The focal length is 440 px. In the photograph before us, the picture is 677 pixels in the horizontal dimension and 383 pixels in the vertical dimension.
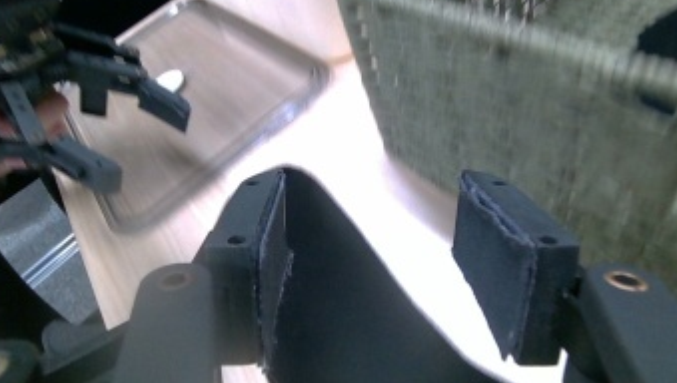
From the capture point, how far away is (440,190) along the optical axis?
248mm

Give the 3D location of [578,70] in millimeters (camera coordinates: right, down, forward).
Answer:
(69, -35, 123)

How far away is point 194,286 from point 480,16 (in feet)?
0.42

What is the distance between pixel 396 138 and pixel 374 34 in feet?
0.24

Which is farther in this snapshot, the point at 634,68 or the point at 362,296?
the point at 362,296

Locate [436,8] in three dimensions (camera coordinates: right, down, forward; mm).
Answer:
(35, -66, 154)

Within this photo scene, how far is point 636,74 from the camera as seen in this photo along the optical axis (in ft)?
0.36

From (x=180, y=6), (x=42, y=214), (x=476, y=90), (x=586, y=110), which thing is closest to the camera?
(x=586, y=110)

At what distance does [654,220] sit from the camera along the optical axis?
0.456 feet

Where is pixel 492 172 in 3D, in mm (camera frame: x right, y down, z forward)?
(69, -9, 195)

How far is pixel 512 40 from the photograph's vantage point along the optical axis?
135 mm

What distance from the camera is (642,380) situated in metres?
0.05

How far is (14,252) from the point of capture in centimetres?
137.2

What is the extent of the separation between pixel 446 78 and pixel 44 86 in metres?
0.25

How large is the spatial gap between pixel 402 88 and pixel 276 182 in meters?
0.13

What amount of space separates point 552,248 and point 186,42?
46.7cm

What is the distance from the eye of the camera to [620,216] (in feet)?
0.49

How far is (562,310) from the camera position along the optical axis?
0.07 m

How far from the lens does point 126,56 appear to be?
0.978 ft

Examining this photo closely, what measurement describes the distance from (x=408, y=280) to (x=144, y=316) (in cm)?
17.8

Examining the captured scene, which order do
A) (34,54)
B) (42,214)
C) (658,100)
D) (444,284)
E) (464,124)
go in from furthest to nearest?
(42,214) > (34,54) > (444,284) > (464,124) > (658,100)

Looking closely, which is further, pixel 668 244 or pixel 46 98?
pixel 46 98
